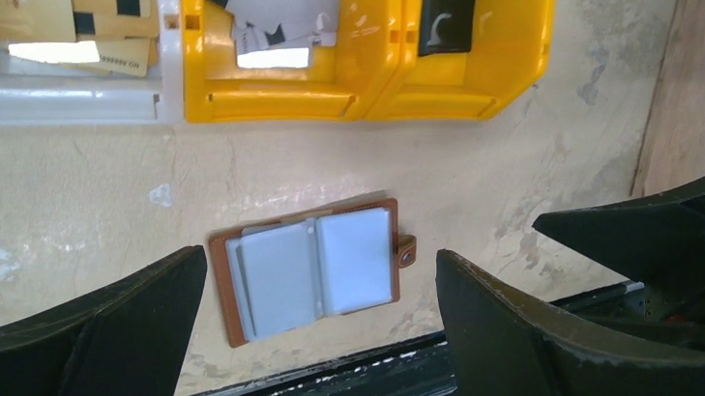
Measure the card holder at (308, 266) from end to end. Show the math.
Actual size: about 17.1 cm
Edge pixels: (219, 291), (415, 239)
Size in the image = sqrt((415 - 219)^2 + (291 - 239)^2) = 203 px
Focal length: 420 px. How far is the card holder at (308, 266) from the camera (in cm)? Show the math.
Depth = focal length * actual size / size in the image = 420 * 17.1 / 203 = 35.4 cm
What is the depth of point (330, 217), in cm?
33.9
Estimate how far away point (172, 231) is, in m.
0.304
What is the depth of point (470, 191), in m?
0.402
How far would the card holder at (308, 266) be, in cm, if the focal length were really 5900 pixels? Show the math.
Depth = focal length * actual size / size in the image = 5900 * 17.1 / 203 = 497.0 cm
